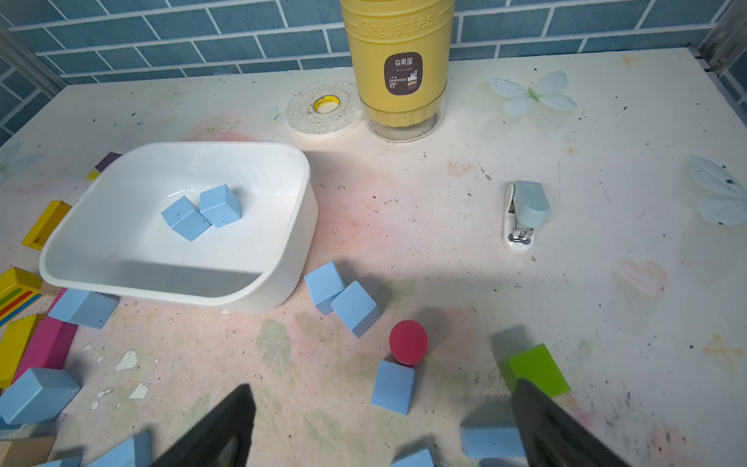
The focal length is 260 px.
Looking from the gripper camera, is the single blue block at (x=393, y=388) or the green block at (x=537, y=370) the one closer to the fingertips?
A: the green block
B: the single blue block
B
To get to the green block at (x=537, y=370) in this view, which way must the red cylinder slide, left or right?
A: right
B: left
A
